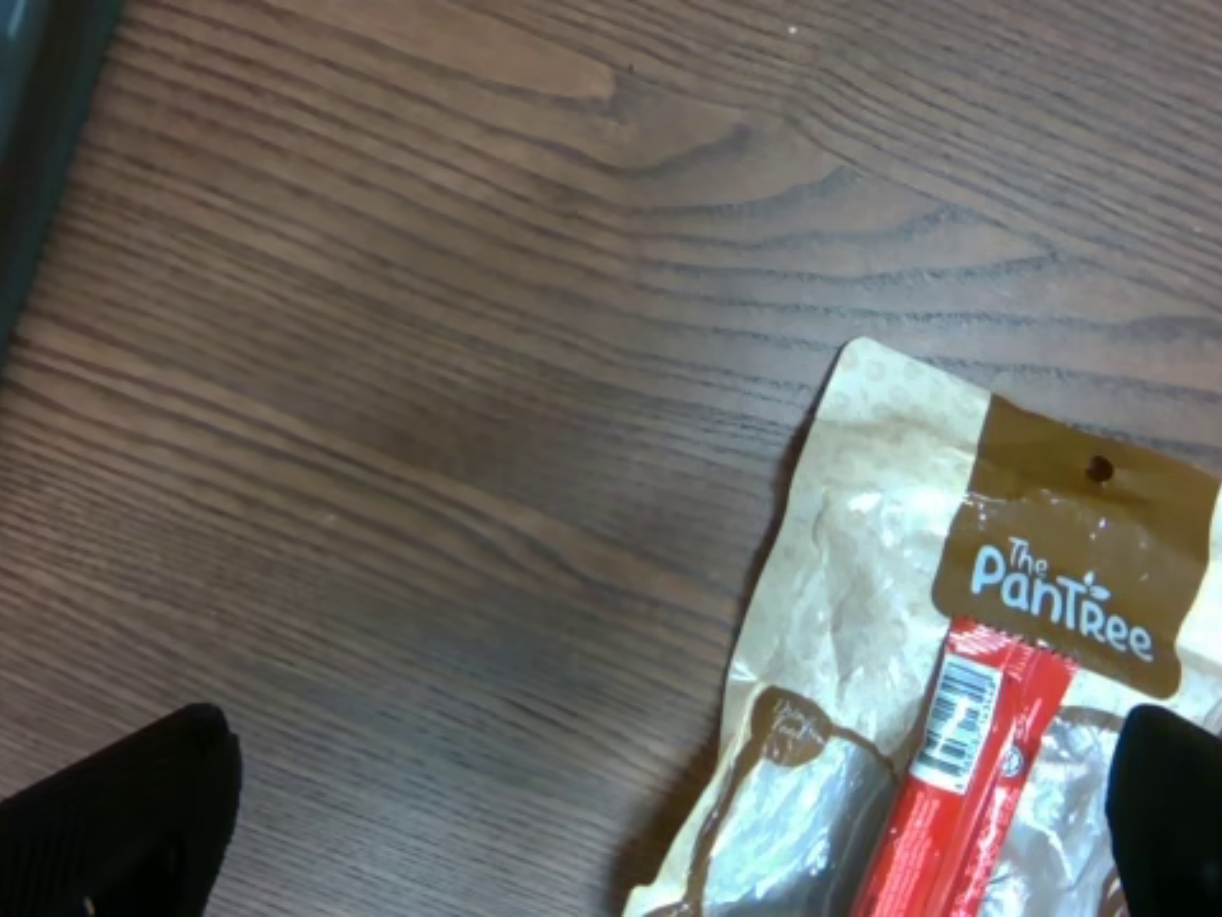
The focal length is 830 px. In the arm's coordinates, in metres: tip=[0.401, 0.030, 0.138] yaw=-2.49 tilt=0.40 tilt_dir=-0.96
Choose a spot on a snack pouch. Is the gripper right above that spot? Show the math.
Snack pouch: at (1001, 520)
Spot straight below the gripper: (649, 548)
Gap right in the image ≈ 0.093 m
Gap up in the image ≈ 0.012 m
Image right, in the arm's axes = (cos(yaw), sin(yaw)) = (cos(-2.49), sin(-2.49)) = (-0.795, -0.606)
Image up, in the arm's axes = (-sin(yaw), cos(yaw)) = (0.606, -0.795)
Move = gap right × image right + gap up × image up = 0.093 × (-0.795, -0.606) + 0.012 × (0.606, -0.795) = (-0.067, -0.066) m
Goal = tip + move = (0.401, 0.030) + (-0.067, -0.066) = (0.334, -0.036) m
Distance to move = √((-0.067)² + (-0.066)²) = 0.094 m
Lined up (within 0.02 m)? 0.094 ≥ 0.02, so no
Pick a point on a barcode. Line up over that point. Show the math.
Barcode: at (968, 683)
Spot straight below the gripper: (649, 548)
Gap right in the image ≈ 0.081 m
Gap up in the image ≈ -0.029 m
Image right, in the arm's axes = (cos(yaw), sin(yaw)) = (cos(-2.49), sin(-2.49)) = (-0.795, -0.606)
Image up, in the arm's axes = (-sin(yaw), cos(yaw)) = (0.606, -0.795)
Move = gap right × image right + gap up × image up = 0.081 × (-0.795, -0.606) + (-0.029) × (0.606, -0.795) = (-0.082, -0.026) m
Goal = tip + move = (0.401, 0.030) + (-0.082, -0.026) = (0.319, 0.004) m
Distance to move = √((-0.082)² + (-0.026)²) = 0.086 m
Lined up before moving (within 0.02 m)? 0.086 ≥ 0.02, so no
